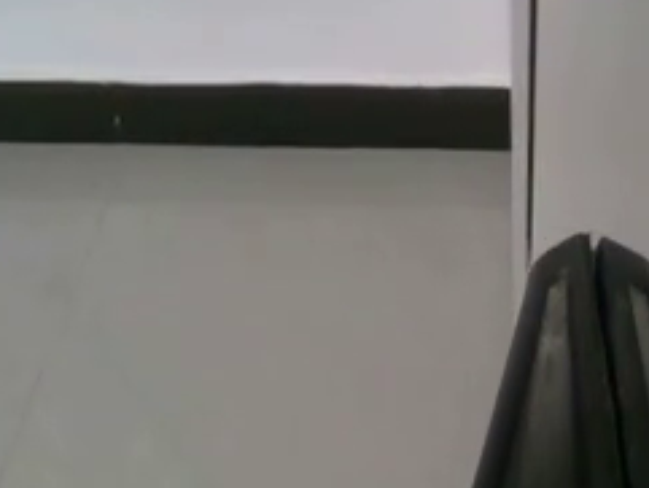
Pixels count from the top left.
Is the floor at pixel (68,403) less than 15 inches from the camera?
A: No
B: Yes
A
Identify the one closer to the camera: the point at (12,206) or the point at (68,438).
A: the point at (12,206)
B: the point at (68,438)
B
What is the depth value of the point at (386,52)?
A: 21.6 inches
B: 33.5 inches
B
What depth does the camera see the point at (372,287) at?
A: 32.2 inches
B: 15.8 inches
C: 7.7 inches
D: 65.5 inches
A
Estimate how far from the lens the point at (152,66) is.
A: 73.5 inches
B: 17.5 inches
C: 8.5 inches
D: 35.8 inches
D
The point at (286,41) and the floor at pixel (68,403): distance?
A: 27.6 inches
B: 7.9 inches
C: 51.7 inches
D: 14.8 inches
D
